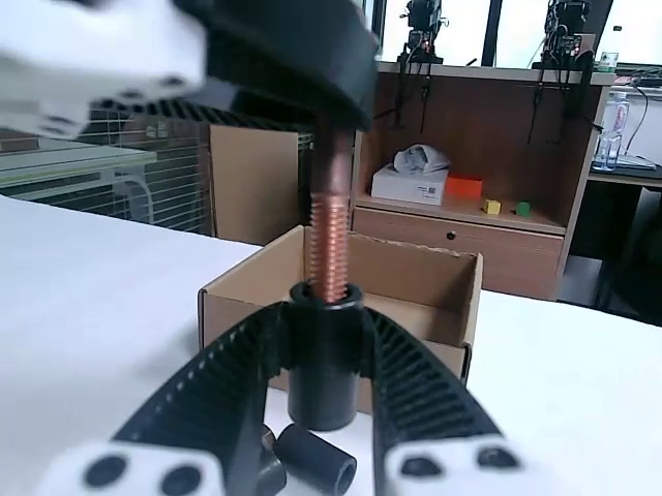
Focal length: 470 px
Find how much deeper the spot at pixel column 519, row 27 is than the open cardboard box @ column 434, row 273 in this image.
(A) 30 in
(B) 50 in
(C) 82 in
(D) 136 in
(B)
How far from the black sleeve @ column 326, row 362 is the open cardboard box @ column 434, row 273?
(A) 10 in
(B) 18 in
(A)
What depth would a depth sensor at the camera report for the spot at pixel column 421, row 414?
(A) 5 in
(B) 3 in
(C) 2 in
(B)
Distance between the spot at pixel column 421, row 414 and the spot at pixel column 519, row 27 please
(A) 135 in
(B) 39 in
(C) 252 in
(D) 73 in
(D)
